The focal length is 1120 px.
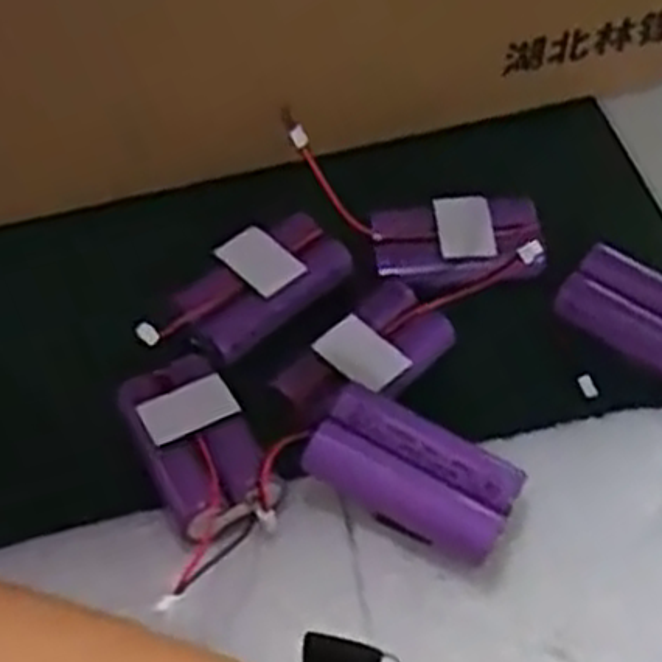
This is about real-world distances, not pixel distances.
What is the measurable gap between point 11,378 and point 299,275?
0.17 meters

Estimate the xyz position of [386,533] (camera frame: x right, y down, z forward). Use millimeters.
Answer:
(18, 64, 353)

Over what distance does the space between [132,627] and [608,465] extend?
0.17 m

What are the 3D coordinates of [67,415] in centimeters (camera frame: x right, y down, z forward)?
(-12.6, 4.1, 53.7)

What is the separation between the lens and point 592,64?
476mm

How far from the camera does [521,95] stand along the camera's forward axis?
0.48 m

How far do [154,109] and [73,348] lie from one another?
0.376ft

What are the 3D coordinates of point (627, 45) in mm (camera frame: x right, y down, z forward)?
(126, -122, 475)

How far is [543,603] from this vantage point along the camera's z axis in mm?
340

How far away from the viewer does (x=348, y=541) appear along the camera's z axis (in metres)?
0.35

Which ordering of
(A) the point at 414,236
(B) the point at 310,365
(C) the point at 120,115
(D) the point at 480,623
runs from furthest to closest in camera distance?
(C) the point at 120,115 > (A) the point at 414,236 > (B) the point at 310,365 > (D) the point at 480,623

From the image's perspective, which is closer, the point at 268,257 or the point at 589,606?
the point at 589,606

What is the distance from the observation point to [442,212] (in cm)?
43.2

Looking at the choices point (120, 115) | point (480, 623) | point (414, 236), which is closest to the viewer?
point (480, 623)

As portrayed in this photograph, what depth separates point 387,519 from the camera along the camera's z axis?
1.154 feet

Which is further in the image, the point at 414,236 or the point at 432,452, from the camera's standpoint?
the point at 414,236

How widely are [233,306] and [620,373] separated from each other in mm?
142

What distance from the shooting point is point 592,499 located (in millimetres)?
362

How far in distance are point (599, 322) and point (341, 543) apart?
0.13 m

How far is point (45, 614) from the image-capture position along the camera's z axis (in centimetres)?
29.5

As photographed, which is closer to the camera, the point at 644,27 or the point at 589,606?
the point at 589,606

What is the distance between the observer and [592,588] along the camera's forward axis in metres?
0.34

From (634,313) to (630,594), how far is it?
111 millimetres
